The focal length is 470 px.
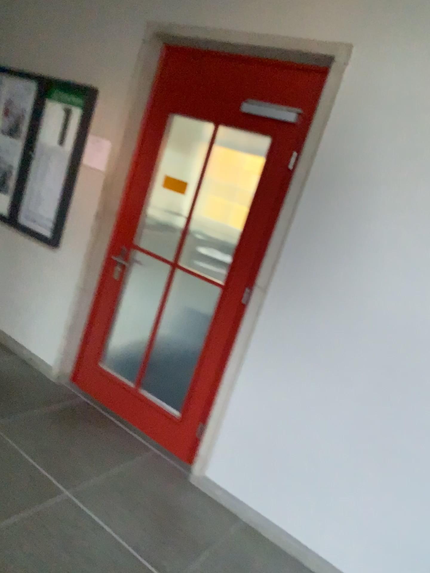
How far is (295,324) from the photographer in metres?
2.42

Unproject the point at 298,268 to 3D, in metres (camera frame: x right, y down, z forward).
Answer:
(0.43, -0.06, 2.42)

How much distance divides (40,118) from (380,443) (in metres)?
3.13

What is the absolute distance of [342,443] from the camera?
2283 millimetres

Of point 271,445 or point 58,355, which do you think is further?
point 58,355

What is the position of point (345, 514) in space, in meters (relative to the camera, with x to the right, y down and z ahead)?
(0.63, 1.14, 2.27)

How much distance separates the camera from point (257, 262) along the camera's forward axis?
8.54ft

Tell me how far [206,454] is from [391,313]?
1.32 m

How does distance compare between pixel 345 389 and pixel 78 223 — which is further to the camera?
pixel 78 223

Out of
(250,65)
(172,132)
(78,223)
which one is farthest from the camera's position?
(78,223)

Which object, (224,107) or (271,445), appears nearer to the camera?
(271,445)

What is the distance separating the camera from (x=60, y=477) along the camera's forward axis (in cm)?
237

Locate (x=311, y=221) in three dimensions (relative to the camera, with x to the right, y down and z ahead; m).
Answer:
(0.49, -0.30, 2.38)

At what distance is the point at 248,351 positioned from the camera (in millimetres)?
2551

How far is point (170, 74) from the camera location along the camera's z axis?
2.95m

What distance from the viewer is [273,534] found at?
2424 millimetres

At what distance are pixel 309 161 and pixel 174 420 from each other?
1724 mm

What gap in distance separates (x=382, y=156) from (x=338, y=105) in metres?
0.35

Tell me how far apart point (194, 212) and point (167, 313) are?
2.14 feet

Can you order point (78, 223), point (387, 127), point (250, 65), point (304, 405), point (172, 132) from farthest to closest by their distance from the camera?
1. point (78, 223)
2. point (172, 132)
3. point (250, 65)
4. point (304, 405)
5. point (387, 127)

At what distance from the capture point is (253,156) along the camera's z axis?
2635 mm

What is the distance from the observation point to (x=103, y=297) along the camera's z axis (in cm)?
320

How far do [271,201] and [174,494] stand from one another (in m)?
1.67
